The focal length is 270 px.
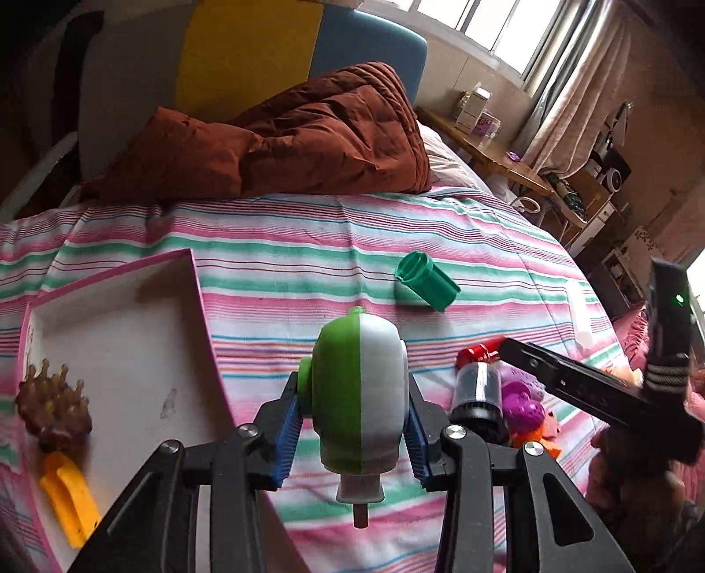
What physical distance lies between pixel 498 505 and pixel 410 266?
0.245m

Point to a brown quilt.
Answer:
(287, 141)

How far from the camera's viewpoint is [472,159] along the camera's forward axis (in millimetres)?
757

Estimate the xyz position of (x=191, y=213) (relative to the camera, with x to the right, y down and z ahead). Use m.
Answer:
(-0.168, -0.100, 0.239)

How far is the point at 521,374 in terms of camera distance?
8.80 inches

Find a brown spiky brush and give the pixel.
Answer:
(53, 407)

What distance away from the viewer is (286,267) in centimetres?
24.6

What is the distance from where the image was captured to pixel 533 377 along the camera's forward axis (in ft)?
0.736

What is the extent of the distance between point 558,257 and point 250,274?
0.650 m

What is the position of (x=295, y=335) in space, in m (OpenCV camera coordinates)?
(-0.043, 0.022, 0.210)

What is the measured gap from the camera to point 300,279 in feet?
0.795

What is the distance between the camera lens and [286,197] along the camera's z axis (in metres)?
0.302

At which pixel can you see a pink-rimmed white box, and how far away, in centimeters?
[131, 334], 16.0 centimeters

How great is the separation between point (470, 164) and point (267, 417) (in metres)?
0.962

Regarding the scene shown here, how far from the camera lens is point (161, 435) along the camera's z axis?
0.132 metres

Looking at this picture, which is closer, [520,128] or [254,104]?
[254,104]

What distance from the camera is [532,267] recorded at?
0.406 metres

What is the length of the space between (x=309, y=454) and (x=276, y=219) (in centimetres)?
23.3

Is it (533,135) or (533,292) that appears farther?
(533,135)

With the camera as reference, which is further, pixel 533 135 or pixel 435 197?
pixel 533 135
